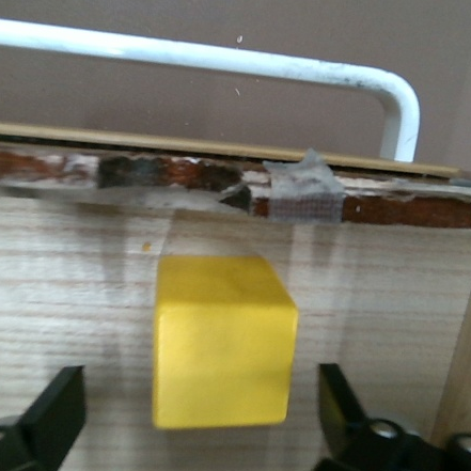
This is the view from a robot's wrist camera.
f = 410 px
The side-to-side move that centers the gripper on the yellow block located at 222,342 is 9 millimeters to the right.
